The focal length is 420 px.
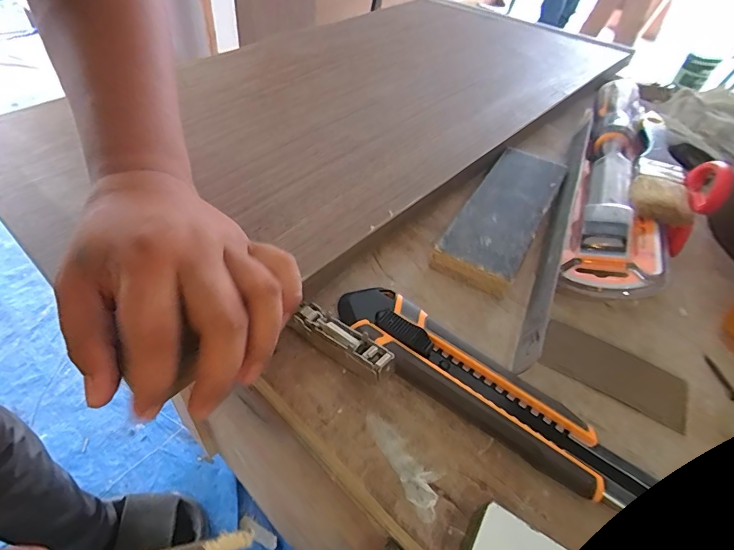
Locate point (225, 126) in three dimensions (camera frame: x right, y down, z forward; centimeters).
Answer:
(-13.2, -13.8, 38.4)

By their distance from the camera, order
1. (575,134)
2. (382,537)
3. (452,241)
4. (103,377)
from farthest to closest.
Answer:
1. (575,134)
2. (452,241)
3. (382,537)
4. (103,377)

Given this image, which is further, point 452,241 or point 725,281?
point 725,281

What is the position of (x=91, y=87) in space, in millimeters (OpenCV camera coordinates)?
(-170, -116, 249)

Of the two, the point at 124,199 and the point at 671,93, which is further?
the point at 671,93

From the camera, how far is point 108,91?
25.0cm

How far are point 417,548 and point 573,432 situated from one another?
10.1 centimetres

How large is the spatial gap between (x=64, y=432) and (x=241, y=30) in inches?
65.39

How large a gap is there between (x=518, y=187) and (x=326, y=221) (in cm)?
17.4

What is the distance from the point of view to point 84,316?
19.8cm

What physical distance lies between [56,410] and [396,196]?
102.4 cm

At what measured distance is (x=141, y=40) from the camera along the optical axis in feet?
0.856

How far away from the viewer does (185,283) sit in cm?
18.5

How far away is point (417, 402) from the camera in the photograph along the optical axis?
9.64 inches

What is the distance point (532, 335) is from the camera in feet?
0.844

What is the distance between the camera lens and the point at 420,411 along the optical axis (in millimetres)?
241

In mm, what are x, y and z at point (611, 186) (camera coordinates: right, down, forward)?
(198, -72, 359)

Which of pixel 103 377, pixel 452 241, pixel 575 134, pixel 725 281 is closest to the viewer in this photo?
pixel 103 377

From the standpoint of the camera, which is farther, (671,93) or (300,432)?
(671,93)

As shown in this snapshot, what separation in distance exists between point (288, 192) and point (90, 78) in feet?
0.465

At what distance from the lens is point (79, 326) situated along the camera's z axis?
0.649 ft

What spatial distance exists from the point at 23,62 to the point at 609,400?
9.592 feet

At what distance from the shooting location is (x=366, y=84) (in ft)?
1.533
